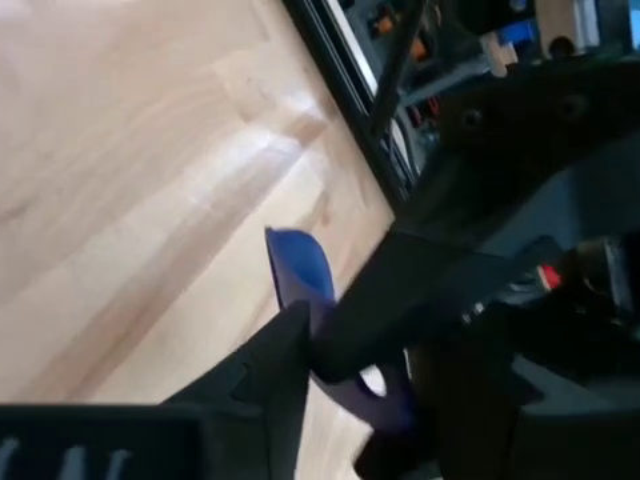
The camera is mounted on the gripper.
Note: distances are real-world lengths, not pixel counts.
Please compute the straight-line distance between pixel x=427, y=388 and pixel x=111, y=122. Somewhere around 19.0 cm.
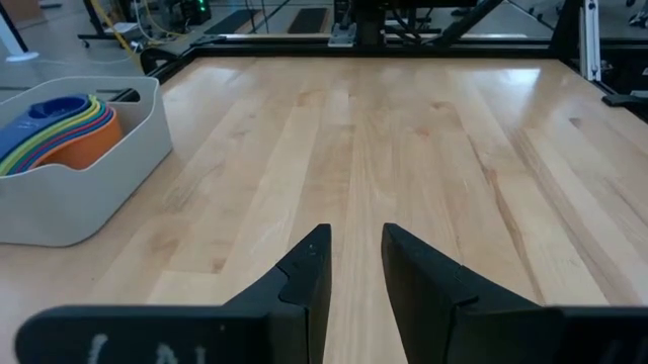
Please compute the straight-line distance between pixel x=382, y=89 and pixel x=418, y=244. Somewhere around 48.2 cm.
